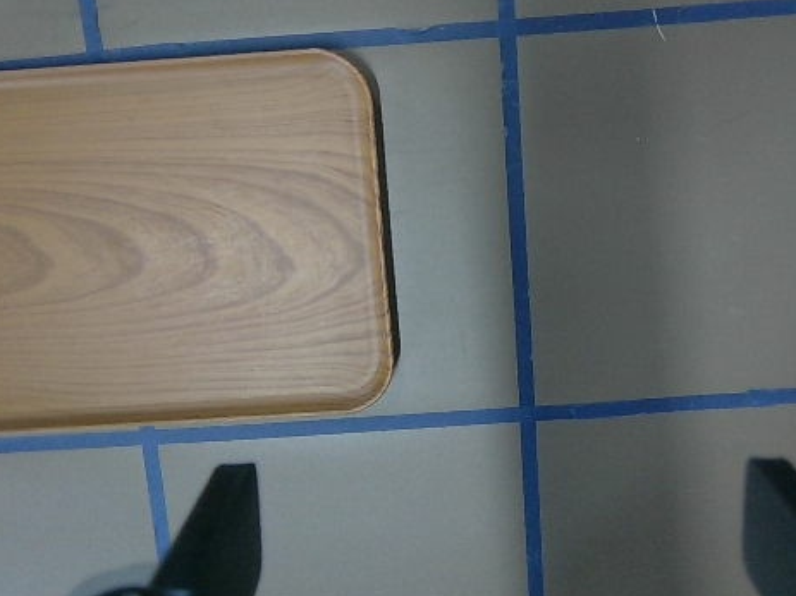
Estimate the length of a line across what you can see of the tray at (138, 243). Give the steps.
True size ≈ 22.4 cm
Edges: (120, 65), (144, 421)
Size in the image = √((144 − 120)² + (421 − 65)²) = 357 px
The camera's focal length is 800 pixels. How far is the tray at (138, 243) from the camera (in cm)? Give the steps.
Distance = focal length × true size ÷ size in the image = 800 × 22.4 ÷ 357 = 50.2 cm
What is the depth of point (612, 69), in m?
0.47
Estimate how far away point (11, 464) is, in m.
0.51
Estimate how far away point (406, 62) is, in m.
0.47
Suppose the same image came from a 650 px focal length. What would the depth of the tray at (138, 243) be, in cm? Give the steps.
Distance = focal length × true size ÷ size in the image = 650 × 22.4 ÷ 357 = 40.8 cm
